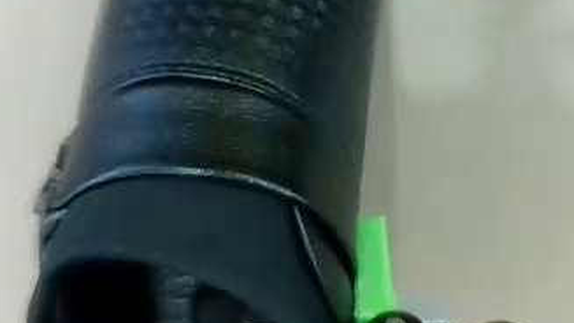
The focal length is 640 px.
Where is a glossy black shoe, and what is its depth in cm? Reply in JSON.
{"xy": [199, 204], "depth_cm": 10.5}
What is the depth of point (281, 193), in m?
0.11
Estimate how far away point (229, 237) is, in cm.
10.2
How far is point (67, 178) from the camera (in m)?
0.12
